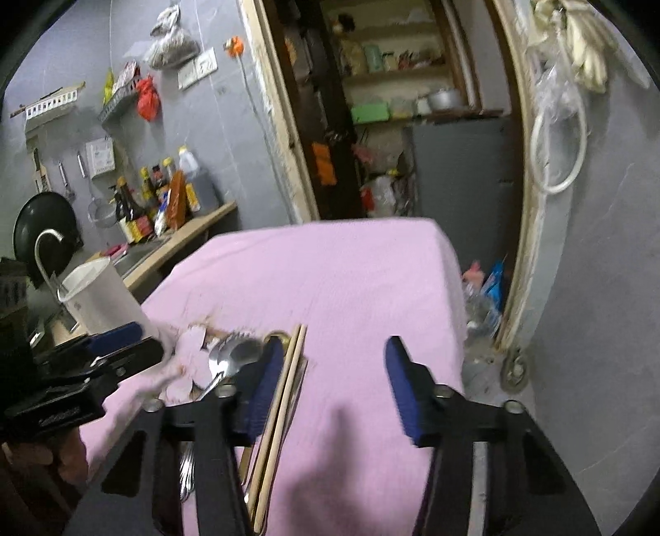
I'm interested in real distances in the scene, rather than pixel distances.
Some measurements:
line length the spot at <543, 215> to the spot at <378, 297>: 652 millimetres
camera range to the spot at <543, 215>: 522 millimetres
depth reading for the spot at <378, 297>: 258 millimetres
